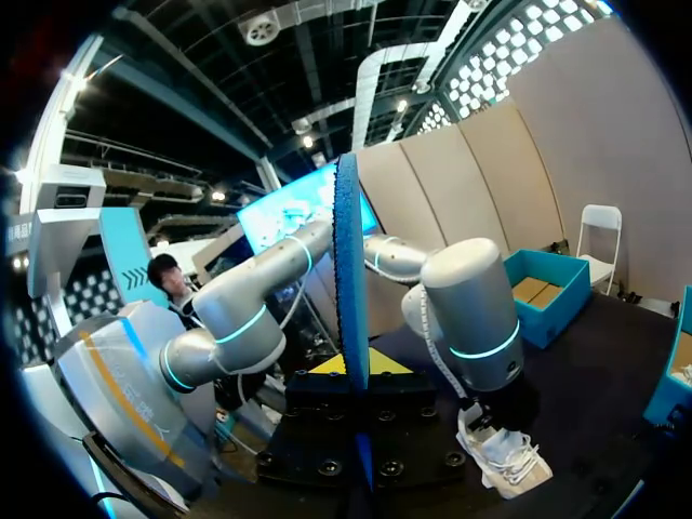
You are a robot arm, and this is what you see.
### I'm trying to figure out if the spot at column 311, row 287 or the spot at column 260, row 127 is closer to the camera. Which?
From the camera's viewpoint, the closer of the spot at column 311, row 287 and the spot at column 260, row 127 is the spot at column 311, row 287.

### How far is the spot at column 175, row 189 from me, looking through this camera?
The image puts the spot at column 175, row 189 at a depth of 3.72 meters.

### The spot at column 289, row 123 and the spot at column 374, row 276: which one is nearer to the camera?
Looking at the spot at column 289, row 123 and the spot at column 374, row 276, the camera sits closer to the spot at column 374, row 276.

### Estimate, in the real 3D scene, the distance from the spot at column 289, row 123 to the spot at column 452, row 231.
The estimated distance from the spot at column 452, row 231 to the spot at column 289, row 123 is 4.50 meters.

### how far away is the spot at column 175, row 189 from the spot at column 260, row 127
Straight-line distance, the spot at column 260, row 127 to the spot at column 175, row 189: 2.44 meters.

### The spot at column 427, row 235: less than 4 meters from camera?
Yes.

